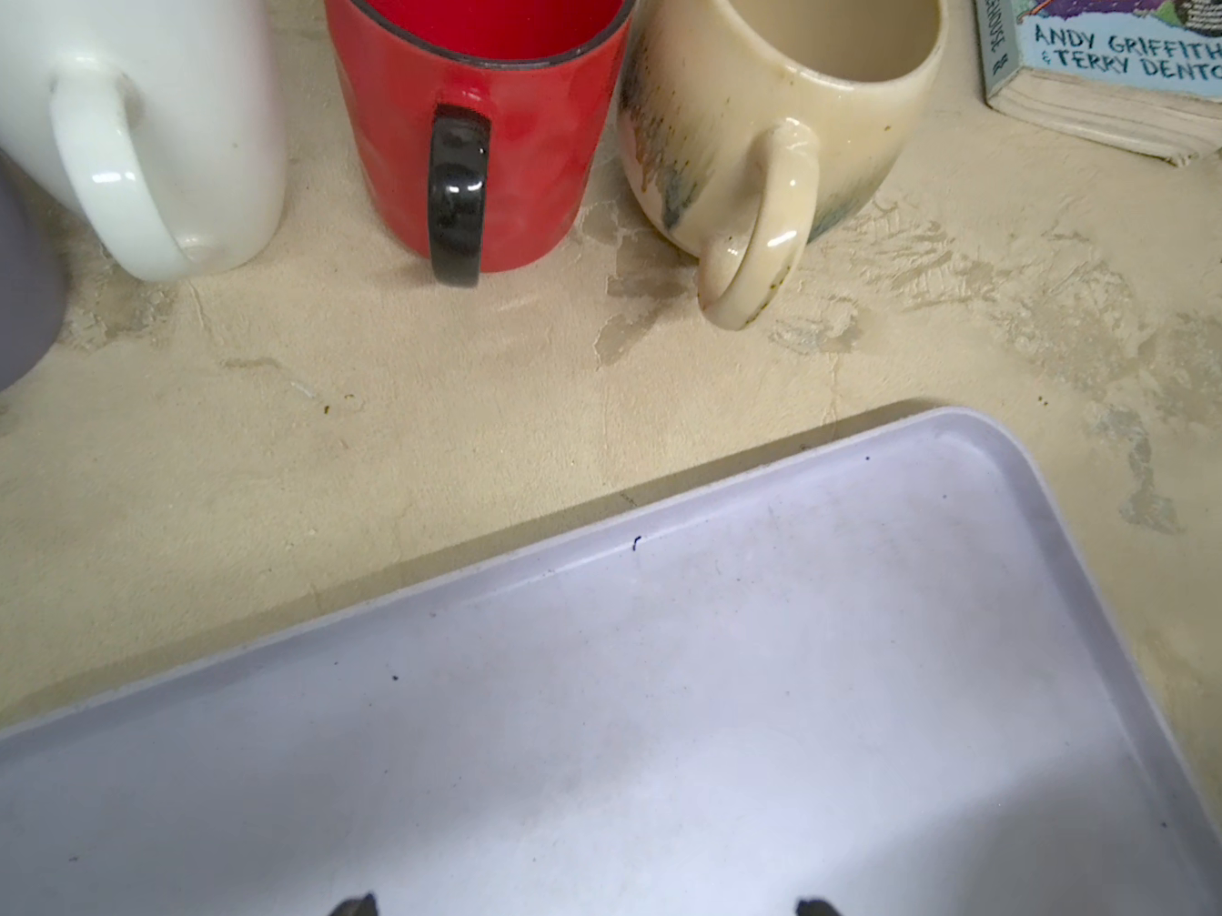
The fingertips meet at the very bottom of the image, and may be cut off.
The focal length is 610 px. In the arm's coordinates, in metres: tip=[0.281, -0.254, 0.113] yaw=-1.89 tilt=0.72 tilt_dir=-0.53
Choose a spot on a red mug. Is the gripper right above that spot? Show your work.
Red mug: pixel (479, 85)
Spot straight below the gripper: (523, 784)
Gap right in the image ~ -0.020 m
Gap up in the image ~ 0.166 m
Image right, in the arm's axes = (cos(yaw), sin(yaw)) = (cos(-1.89), sin(-1.89)) = (-0.314, -0.949)
Image up, in the arm's axes = (-sin(yaw), cos(yaw)) = (0.949, -0.314)
Move = gap right * image right + gap up * image up = -0.020 * (-0.314, -0.949) + 0.166 * (0.949, -0.314) = (0.164, -0.033) m
New position = tip + move = (0.281, -0.254) + (0.164, -0.033) = (0.445, -0.287) m
Distance to move = sqrt(0.164**2 + (-0.033)**2) = 0.167 m
Lined up (within 0.02 m)? 0.167 >= 0.02, so no
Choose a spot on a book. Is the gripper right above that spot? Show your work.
Book: pixel (1152, 77)
Spot straight below the gripper: (523, 784)
Gap right in the image ~ 0.306 m
Gap up in the image ~ 0.297 m
Image right, in the arm's axes = (cos(yaw), sin(yaw)) = (cos(-1.89), sin(-1.89)) = (-0.314, -0.949)
Image up, in the arm's axes = (-sin(yaw), cos(yaw)) = (0.949, -0.314)
Move = gap right * image right + gap up * image up = 0.306 * (-0.314, -0.949) + 0.297 * (0.949, -0.314) = (0.186, -0.384) m
New position = tip + move = (0.281, -0.254) + (0.186, -0.384) = (0.467, -0.638) m
Distance to move = sqrt(0.186**2 + (-0.384)**2) = 0.427 m
Lined up (within 0.02 m)? 0.427 >= 0.02, so no
